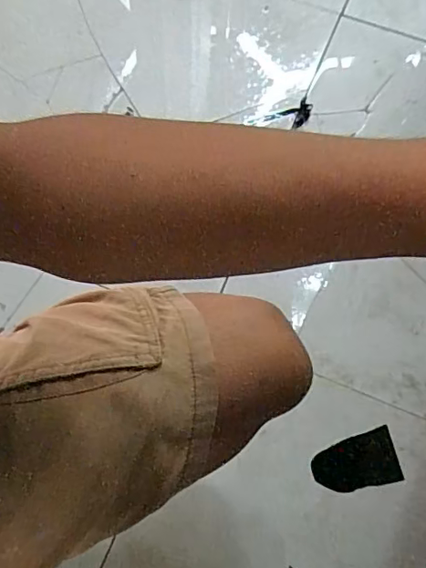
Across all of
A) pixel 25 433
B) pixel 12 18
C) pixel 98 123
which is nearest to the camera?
pixel 98 123

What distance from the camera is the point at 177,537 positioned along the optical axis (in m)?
0.615

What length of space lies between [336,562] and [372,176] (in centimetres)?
57.9

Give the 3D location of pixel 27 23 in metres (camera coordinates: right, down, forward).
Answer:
(-0.316, -0.437, 0.879)

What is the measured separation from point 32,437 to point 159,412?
87mm

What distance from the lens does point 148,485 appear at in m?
0.365

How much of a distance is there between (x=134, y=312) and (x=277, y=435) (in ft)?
1.162

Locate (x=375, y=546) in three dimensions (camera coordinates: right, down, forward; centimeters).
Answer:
(19.0, 31.3, 60.8)

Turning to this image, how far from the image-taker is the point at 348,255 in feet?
0.609

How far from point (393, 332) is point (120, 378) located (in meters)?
0.473

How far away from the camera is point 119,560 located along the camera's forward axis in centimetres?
60.2

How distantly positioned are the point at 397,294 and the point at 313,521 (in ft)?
1.055

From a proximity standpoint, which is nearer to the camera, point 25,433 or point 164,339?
point 25,433

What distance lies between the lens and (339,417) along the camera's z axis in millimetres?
667

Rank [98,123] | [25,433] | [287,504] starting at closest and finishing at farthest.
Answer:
[98,123], [25,433], [287,504]

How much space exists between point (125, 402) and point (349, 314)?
1.438ft

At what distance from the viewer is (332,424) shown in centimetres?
66.2

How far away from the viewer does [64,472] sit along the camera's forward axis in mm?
340

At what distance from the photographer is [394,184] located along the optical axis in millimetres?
153

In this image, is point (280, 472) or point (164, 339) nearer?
point (164, 339)

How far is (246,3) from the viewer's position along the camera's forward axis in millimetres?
898

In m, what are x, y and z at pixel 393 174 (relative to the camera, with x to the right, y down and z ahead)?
(0.051, -0.031, 0.154)

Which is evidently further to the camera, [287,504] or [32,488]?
[287,504]
